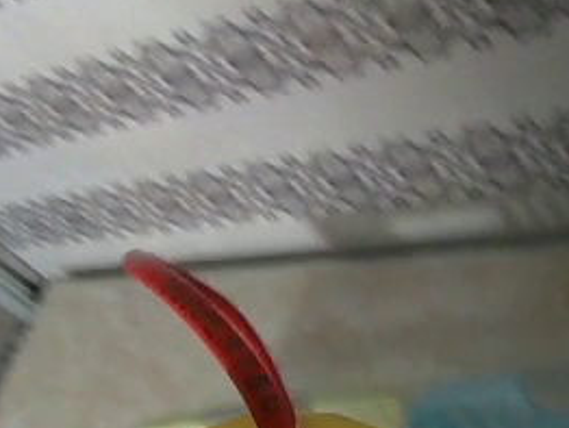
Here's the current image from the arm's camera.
Q: how far is it the point at <118, 320> to the point at <441, 177>
(in m)
A: approx. 0.357 meters
Q: Out of the point at <118, 320> and the point at <213, 7>, which is closer in?
A: the point at <213, 7>
Q: Tell me how far into the scene the point at <324, 124> sits, measured from the camera. (in m)
A: approx. 0.586 meters
